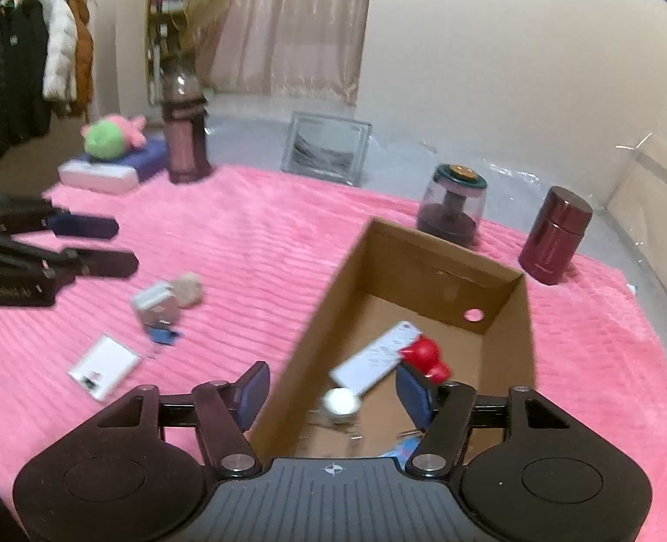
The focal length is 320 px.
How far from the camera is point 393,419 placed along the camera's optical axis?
1.124 feet

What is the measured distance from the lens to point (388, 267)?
444mm

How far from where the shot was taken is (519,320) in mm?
339

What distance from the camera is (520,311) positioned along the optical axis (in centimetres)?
34.2

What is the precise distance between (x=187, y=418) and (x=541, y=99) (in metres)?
1.464

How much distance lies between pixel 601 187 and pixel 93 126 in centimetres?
195.8

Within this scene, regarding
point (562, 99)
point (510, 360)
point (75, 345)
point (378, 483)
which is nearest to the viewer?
point (378, 483)

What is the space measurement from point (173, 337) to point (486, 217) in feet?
2.515

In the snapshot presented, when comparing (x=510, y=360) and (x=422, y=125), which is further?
(x=422, y=125)

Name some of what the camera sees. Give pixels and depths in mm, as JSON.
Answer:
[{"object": "dark red flask", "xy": [554, 236], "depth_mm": 549}, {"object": "small white-capped jar", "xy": [341, 403], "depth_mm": 314}, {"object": "pink bottle", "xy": [184, 125], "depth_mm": 694}, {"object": "red figurine", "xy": [426, 358], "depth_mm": 367}, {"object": "plush toy", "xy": [110, 136], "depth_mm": 711}, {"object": "white remote", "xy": [373, 360], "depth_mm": 383}]

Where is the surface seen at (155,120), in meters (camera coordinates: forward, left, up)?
(1.463, 0.966, 0.839)

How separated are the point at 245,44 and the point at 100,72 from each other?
100.7 centimetres

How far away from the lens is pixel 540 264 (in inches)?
23.19

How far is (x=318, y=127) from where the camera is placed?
2.686 ft

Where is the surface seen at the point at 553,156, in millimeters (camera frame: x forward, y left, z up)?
(1097, -929, 501)

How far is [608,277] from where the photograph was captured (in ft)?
2.066

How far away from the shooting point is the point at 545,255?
57.4cm

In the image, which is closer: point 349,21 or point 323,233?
point 323,233
